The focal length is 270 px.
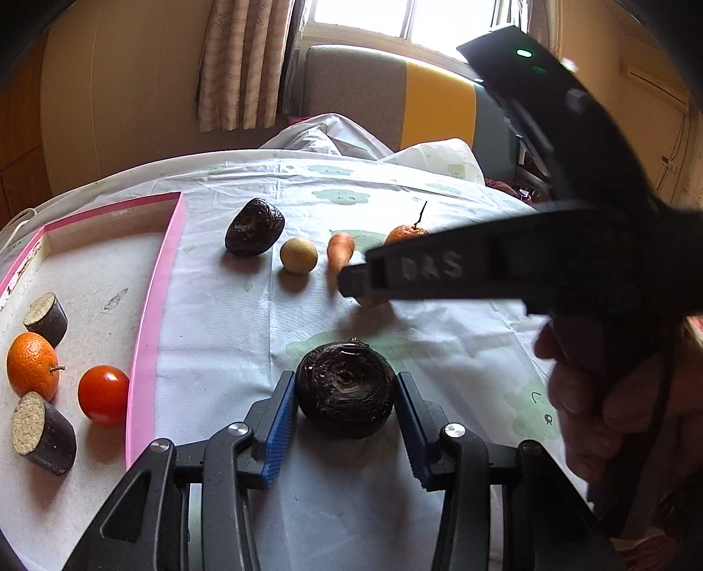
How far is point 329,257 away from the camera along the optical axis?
0.588 ft

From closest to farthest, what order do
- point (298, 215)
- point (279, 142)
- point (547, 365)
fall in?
point (547, 365) < point (298, 215) < point (279, 142)

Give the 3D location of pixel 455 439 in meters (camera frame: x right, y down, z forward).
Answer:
(0.034, 0.040, 0.071)

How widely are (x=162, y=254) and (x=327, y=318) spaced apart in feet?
0.371

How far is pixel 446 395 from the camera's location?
0.431 feet

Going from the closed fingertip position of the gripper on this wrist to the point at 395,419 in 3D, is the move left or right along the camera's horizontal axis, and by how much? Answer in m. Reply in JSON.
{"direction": "right", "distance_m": 0.024}

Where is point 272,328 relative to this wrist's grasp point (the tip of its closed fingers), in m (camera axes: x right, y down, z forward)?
(-0.041, -0.023, 0.018)

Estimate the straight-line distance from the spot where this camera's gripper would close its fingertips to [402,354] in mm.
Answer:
38

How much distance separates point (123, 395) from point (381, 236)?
0.230m

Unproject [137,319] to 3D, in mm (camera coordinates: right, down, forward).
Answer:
(-128, 8, 129)

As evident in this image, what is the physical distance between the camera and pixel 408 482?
0.315 ft

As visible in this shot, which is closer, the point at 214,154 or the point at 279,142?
the point at 214,154

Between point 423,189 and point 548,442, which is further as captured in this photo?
point 423,189

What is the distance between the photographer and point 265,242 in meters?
0.185

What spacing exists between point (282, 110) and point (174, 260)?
104.4cm

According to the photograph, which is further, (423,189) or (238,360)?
(423,189)

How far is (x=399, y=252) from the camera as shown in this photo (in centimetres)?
7.3

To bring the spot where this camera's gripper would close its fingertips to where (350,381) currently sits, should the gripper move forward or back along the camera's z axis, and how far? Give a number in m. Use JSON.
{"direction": "back", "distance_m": 0.022}

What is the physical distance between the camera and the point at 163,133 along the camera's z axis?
31.08 inches

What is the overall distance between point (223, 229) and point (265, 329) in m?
0.125

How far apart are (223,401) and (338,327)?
77mm

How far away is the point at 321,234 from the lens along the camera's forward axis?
0.230 m

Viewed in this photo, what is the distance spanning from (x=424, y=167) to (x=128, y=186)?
60.0 cm

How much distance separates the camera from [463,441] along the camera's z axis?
69mm

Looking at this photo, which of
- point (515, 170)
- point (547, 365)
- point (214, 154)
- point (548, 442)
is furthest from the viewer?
point (515, 170)

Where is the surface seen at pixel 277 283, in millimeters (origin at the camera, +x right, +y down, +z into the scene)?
(-46, -15, 177)

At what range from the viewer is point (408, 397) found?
0.317 feet
